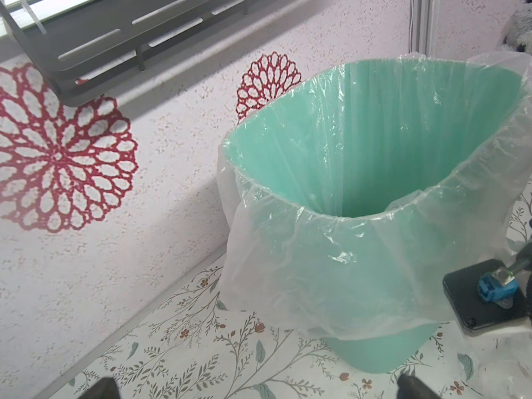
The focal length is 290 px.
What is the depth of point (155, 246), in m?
0.505
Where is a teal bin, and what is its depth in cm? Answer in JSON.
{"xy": [364, 150], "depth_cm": 37.4}
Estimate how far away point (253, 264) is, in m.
0.221
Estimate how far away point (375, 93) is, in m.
0.342
